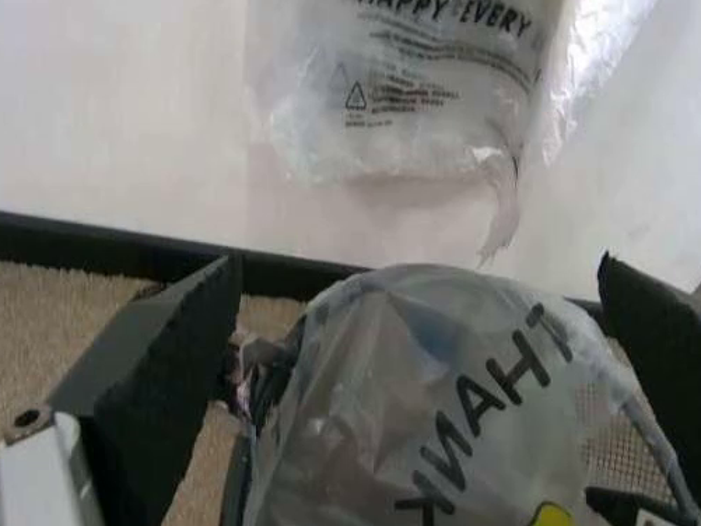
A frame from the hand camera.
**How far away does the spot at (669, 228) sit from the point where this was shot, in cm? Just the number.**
57

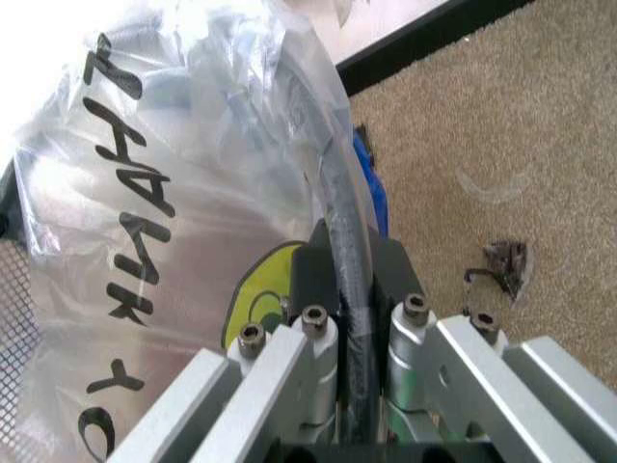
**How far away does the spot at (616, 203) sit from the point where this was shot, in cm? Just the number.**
30

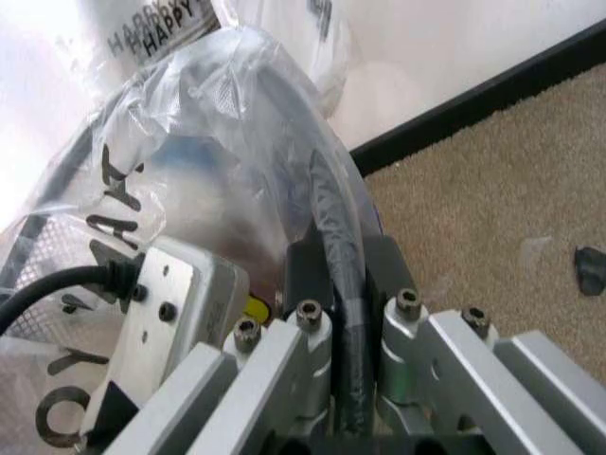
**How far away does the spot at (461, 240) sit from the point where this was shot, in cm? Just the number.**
41

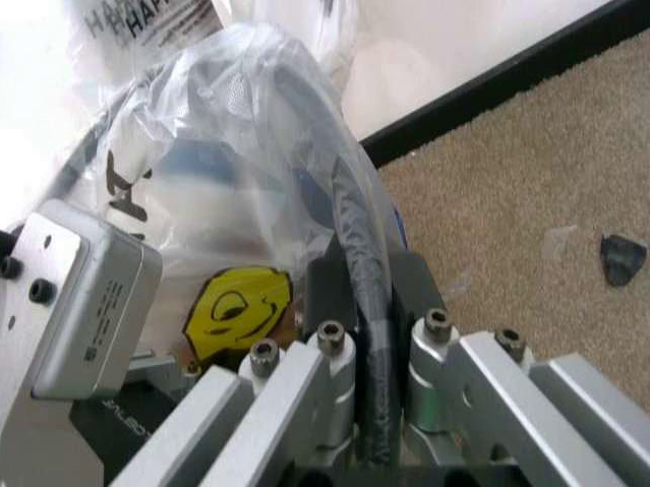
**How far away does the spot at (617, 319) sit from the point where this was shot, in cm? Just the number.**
32

